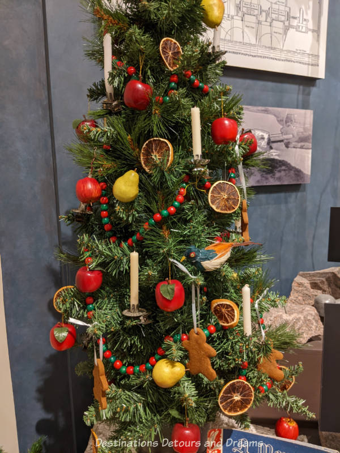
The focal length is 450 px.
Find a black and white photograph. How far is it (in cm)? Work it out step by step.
Location: (280, 144)
Endpoints: (275, 107), (287, 183)
Size in pixels = sqrt((287 - 275)**2 + (183 - 107)**2) = 77 px
Real size ~ 25.2 cm
Distance from the camera = focal length * real size / size in pixels = 450 * 25.2 / 77 = 147.3 cm
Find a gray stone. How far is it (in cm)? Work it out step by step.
Location: (296, 320)
Endpoints: (264, 313), (323, 327)
Size in pixels = sqrt((323 - 264)**2 + (327 - 313)**2) = 61 px
Real size ~ 15.9 cm
Distance from the camera = focal length * real size / size in pixels = 450 * 15.9 / 61 = 117.3 cm
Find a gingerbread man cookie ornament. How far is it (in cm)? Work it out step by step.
Location: (199, 354)
Endpoints: (192, 329), (209, 380)
Size in pixels = sqrt((209 - 192)**2 + (380 - 329)**2) = 54 px
Real size ~ 9.1 cm
Distance from the camera = focal length * real size / size in pixels = 450 * 9.1 / 54 = 75.8 cm
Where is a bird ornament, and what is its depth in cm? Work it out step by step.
Location: (212, 255)
Endpoints: (181, 261), (261, 244)
Size in pixels = sqrt((261 - 181)**2 + (261 - 244)**2) = 82 px
Real size ~ 13.8 cm
Distance from the camera = focal length * real size / size in pixels = 450 * 13.8 / 82 = 75.7 cm
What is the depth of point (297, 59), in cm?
144.7
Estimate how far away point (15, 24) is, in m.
0.979
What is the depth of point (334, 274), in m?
1.496
